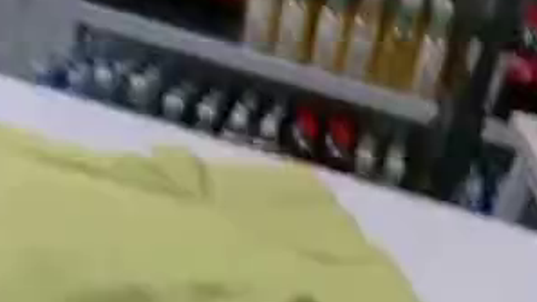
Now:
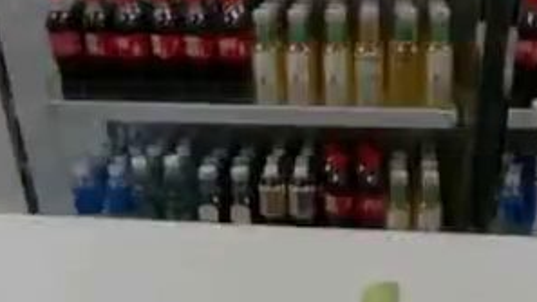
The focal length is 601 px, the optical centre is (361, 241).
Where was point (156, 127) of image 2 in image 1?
[128, 44]
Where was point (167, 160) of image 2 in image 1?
[133, 80]
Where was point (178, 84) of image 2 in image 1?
[164, 4]
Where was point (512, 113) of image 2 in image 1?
[488, 124]
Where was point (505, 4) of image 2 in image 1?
[507, 16]
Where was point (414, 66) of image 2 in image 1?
[407, 52]
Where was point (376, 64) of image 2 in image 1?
[370, 40]
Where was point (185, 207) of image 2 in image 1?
hidden
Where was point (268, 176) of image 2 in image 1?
[235, 123]
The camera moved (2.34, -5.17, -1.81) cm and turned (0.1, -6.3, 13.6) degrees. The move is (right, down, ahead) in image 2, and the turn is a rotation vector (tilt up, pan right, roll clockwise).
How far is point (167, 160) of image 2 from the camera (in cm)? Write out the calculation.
Match in image 1: (133, 80)
Lens distortion: small
With the camera's turn undone = (133, 80) rotated by (-0.1, 6.3, -13.6) degrees = (176, 135)
Parallax in y = 135 - 160 = -25 px
Pixels from centre = 135 - 241 = -106 px
Depth = (focal length · move down - pixels from centre · move ahead) / parallax = (601 · (-5.17) - (-106) · (-1.81)) / (-25) = (-3107.17 - 191.86) / (-25) = -3299.03 / (-25) = 132.0 cm
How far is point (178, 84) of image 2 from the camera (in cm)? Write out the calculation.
Match in image 1: (164, 4)
Lens distortion: small
With the camera's turn undone = (164, 4) rotated by (-0.1, 6.3, -13.6) degrees = (187, 57)
Parallax in y = 57 - 84 = -27 px
Pixels from centre = 57 - 241 = -184 px
Depth = (focal length · move down - pixels from centre · move ahead) / parallax = (601 · (-5.17) - (-184) · (-1.81)) / (-27) = (-3107.17 - 333.04) / (-27) = -3440.21 / (-27) = 127.4 cm
